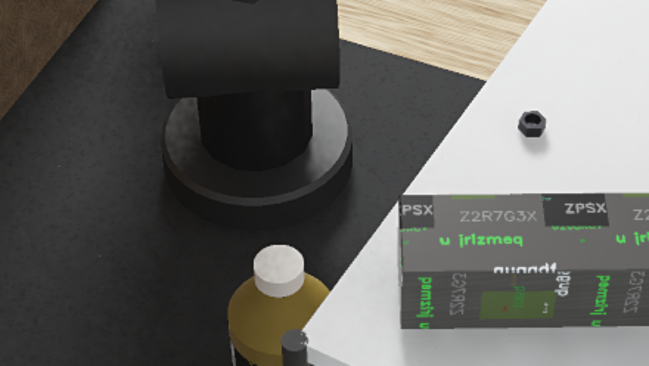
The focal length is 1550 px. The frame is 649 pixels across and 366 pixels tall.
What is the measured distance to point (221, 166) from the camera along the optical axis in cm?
113.6

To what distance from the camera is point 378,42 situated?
244.3cm

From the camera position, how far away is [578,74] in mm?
837

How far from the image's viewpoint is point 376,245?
75.8cm

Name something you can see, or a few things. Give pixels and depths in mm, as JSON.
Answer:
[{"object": "bottle", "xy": [260, 343], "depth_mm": 934}, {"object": "box", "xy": [609, 260], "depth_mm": 693}]

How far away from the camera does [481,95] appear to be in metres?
0.828

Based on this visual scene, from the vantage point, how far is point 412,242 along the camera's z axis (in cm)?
70.3
